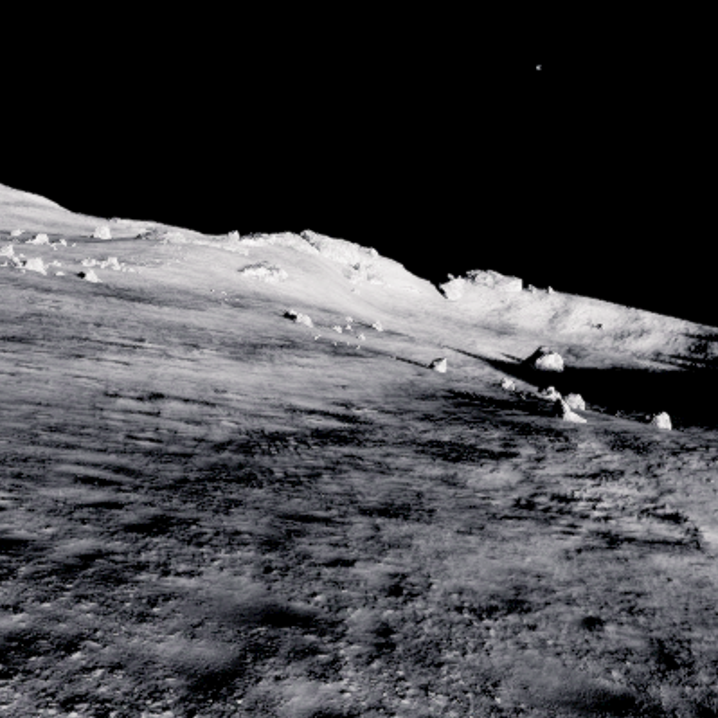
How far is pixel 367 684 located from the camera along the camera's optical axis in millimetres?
6248

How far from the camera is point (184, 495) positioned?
35.7ft

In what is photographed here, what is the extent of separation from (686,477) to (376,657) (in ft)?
70.2

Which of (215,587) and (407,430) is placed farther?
(407,430)

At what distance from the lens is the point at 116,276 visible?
6926 centimetres

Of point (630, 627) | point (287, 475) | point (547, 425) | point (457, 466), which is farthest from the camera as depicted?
point (547, 425)

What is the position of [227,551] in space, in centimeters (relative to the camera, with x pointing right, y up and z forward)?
(-210, -307, 885)

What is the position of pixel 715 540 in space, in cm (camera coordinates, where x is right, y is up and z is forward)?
(1037, -542, 1806)

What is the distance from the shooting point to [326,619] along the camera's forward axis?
7503 millimetres

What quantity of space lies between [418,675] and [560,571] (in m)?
6.32

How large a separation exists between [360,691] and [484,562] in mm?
5811

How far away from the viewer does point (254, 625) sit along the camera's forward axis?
22.5 ft

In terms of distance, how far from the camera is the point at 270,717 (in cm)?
527

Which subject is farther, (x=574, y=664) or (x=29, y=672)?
(x=574, y=664)

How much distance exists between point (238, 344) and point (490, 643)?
31101 millimetres

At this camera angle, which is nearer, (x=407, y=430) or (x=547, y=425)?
(x=407, y=430)

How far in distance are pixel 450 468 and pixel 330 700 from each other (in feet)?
45.6

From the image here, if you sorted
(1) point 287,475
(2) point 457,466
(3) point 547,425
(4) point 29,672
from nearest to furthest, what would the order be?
(4) point 29,672 → (1) point 287,475 → (2) point 457,466 → (3) point 547,425

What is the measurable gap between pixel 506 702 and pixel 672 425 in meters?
42.3

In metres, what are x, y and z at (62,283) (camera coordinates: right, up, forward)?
(-27.64, 6.92, 50.98)

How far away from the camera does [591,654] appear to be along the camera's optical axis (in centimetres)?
853

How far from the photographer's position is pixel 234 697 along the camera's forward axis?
17.7 ft

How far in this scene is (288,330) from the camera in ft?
189
